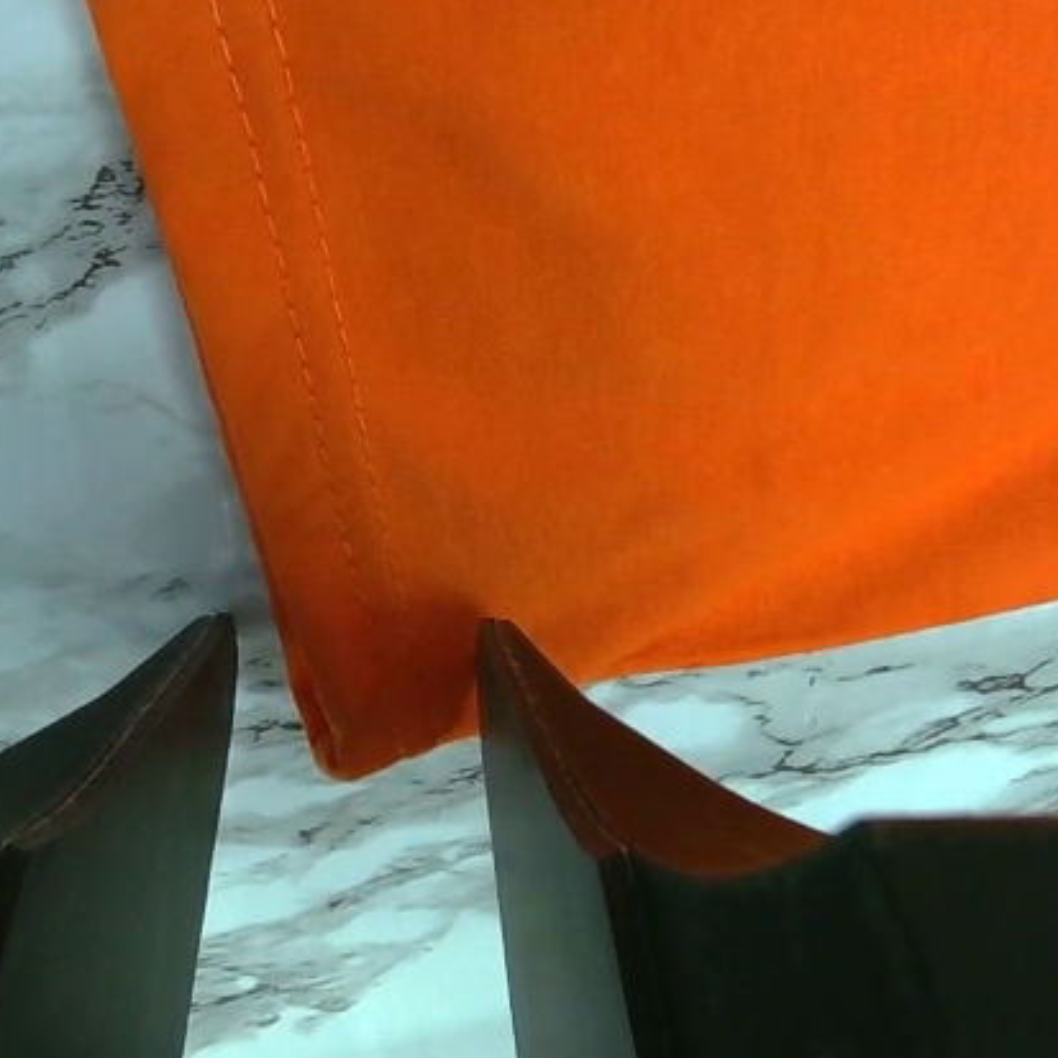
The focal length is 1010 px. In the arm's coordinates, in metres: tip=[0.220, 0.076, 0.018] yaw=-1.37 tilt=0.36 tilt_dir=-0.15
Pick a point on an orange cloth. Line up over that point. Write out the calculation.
Orange cloth: at (695, 272)
Going straight down, the gripper lands at: (354, 631)
Gap right in the image ~ 0.046 m
Gap up in the image ~ 0.053 m
Image right, in the arm's axes = (cos(yaw), sin(yaw)) = (cos(-1.37), sin(-1.37)) = (0.199, -0.980)
Image up, in the arm's axes = (-sin(yaw), cos(yaw)) = (0.980, 0.199)
Move = gap right * image right + gap up * image up = 0.046 * (0.199, -0.980) + 0.053 * (0.980, 0.199) = (0.061, -0.035) m
New position = tip + move = (0.220, 0.076) + (0.061, -0.035) = (0.281, 0.041) m
Distance to move = sqrt(0.061**2 + (-0.035)**2) = 0.070 m
Lined up to begin with (within 0.02 m)? 0.070 >= 0.02, so no
